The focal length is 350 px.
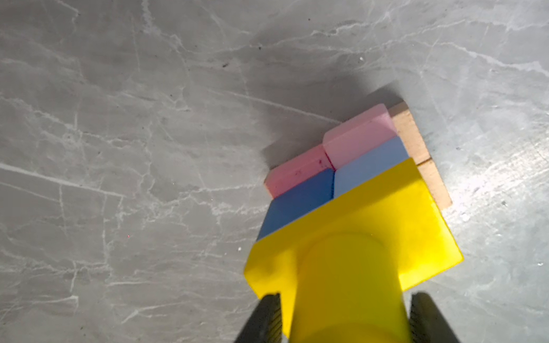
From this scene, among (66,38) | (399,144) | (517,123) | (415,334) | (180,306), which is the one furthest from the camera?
(180,306)

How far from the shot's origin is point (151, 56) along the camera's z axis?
17.4 cm

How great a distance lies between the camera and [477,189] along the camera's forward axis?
0.549 ft

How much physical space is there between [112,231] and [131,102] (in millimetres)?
70

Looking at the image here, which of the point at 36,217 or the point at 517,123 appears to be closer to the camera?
the point at 517,123

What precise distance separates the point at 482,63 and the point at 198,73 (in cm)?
13.3

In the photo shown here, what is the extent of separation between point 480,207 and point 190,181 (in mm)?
150

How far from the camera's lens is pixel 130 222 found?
0.213 m

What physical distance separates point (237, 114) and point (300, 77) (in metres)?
0.036

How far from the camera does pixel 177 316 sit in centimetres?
23.3

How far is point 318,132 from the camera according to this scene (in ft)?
0.566

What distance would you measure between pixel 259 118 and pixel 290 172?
37 mm

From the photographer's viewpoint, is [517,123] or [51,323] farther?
[51,323]

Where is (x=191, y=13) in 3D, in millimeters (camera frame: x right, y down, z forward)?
(-36, -67, 163)

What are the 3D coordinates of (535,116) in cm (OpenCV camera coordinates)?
(12.4, -2.3, 14.7)

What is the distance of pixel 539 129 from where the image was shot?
14.9 centimetres

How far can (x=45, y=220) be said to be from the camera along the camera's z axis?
222mm

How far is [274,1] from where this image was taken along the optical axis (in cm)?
15.3

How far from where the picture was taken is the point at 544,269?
17.8 cm

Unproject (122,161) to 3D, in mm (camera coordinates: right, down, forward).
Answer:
(-74, -7, 199)

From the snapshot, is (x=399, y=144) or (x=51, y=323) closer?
(x=399, y=144)

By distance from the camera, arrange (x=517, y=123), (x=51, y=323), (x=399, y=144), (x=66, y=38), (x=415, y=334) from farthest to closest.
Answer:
1. (x=51, y=323)
2. (x=66, y=38)
3. (x=517, y=123)
4. (x=399, y=144)
5. (x=415, y=334)
